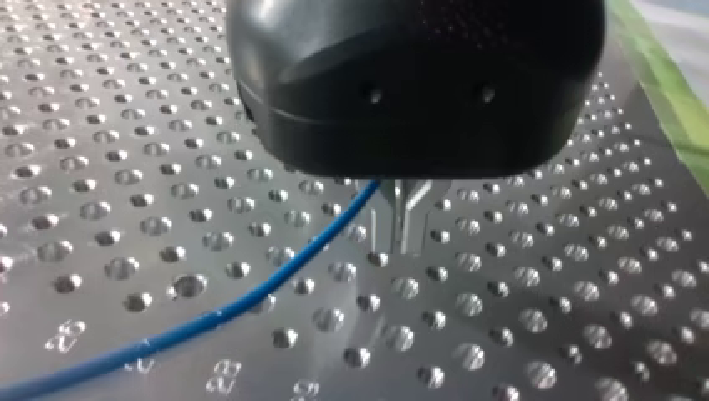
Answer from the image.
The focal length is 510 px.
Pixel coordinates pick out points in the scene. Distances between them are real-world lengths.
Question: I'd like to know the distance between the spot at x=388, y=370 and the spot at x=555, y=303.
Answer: 6.5 centimeters

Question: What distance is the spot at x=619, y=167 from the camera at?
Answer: 24.5 centimeters

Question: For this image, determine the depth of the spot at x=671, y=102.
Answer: 33.1 centimeters

